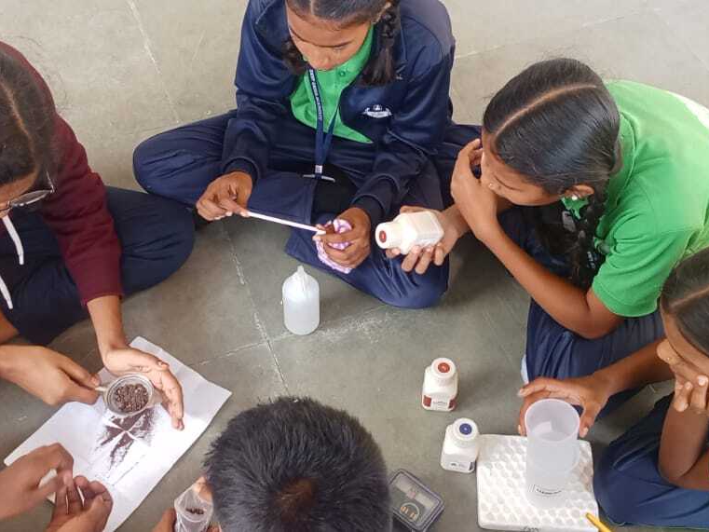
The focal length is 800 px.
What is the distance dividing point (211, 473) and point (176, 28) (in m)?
1.77

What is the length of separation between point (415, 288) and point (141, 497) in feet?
2.42

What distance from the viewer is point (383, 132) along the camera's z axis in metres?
1.94

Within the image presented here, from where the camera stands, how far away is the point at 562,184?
4.59 feet

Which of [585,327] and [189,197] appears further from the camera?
[189,197]

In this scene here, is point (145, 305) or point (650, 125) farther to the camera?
point (145, 305)

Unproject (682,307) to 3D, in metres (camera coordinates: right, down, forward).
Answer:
(0.49, 0.06, 1.20)

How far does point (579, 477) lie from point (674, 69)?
1417 mm

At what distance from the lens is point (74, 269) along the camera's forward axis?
1.75 m

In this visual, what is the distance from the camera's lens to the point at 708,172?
142cm

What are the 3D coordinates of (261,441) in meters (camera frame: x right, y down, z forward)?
(-0.12, 0.22, 1.02)

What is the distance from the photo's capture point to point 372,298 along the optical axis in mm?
1952

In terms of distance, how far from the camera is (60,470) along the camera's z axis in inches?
58.9

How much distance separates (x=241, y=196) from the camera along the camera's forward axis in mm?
1851

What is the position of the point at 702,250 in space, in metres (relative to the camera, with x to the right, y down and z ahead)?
(0.54, -0.02, 1.23)

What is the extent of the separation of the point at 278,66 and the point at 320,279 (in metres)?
0.52

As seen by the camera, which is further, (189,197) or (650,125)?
(189,197)

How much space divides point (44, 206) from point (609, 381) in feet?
4.00

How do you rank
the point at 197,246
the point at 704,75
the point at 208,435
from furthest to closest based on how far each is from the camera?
1. the point at 704,75
2. the point at 197,246
3. the point at 208,435

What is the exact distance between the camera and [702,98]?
7.77 feet

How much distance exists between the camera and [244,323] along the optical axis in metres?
1.90

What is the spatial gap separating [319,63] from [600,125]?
1.83ft

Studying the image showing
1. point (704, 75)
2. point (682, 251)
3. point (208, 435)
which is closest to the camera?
point (682, 251)
